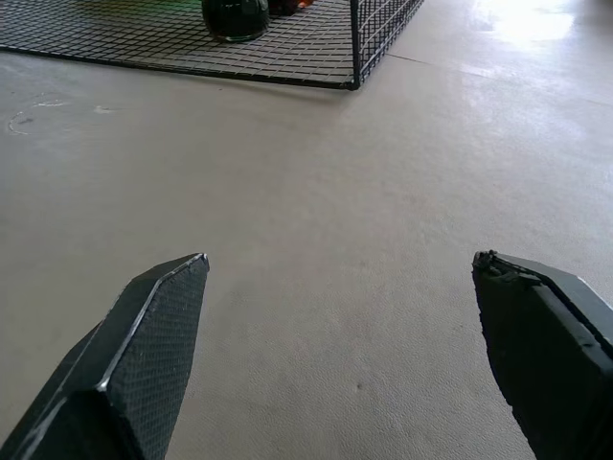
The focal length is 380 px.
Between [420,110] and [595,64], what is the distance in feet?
0.463

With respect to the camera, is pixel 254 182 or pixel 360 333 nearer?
pixel 360 333

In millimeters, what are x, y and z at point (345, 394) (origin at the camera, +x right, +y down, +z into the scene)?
(13, 49, 108)

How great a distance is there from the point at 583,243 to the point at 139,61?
12.35 inches

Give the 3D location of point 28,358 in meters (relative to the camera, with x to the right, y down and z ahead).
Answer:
(-0.088, 0.043, 0.120)

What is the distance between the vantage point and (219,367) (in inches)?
4.52

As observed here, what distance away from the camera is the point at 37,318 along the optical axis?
131 millimetres

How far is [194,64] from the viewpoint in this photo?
0.288 m

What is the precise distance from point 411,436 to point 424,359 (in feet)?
0.076

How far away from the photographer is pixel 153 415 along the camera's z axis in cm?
6.5

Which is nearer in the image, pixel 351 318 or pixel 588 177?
pixel 351 318

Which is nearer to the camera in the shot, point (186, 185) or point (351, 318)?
point (351, 318)

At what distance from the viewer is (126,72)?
0.944 ft

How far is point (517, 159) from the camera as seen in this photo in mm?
184

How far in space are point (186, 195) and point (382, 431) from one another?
0.129 meters

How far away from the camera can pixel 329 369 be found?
11.4cm

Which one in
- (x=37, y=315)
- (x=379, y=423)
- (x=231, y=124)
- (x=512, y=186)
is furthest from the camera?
(x=231, y=124)

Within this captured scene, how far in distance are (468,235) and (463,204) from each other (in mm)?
19

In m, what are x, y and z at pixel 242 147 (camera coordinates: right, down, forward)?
(-0.032, -0.044, 0.206)

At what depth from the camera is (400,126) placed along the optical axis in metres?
0.213

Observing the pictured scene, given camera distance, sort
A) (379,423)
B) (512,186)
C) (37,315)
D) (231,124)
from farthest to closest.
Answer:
(231,124) → (512,186) → (37,315) → (379,423)

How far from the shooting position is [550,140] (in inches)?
7.64

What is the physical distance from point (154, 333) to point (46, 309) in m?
0.093
